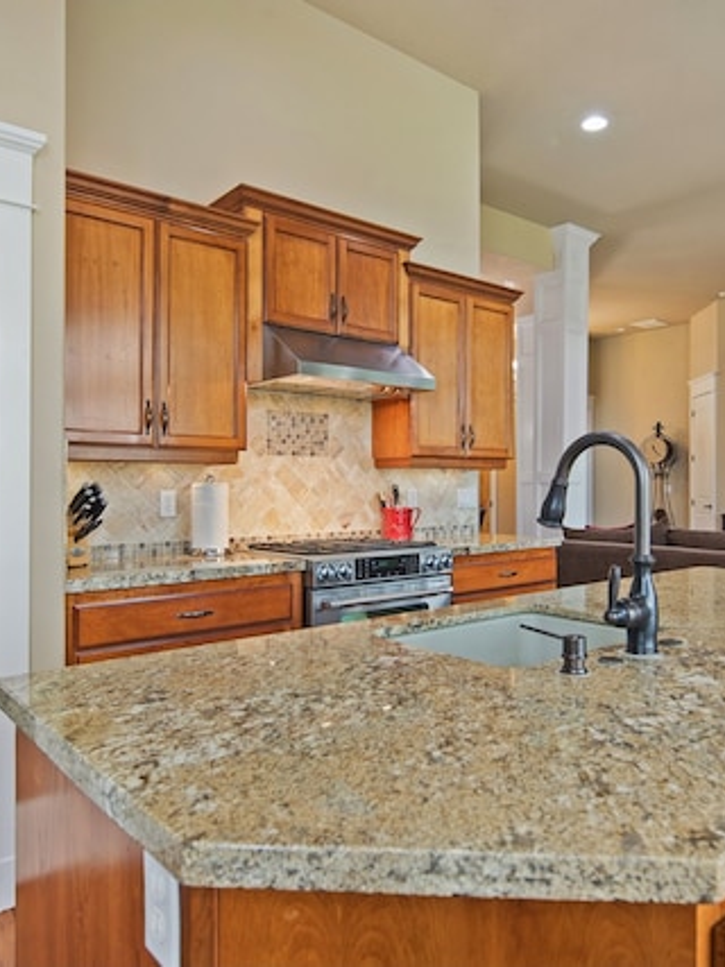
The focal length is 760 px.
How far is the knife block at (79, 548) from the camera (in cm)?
274.0
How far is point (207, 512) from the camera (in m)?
3.004
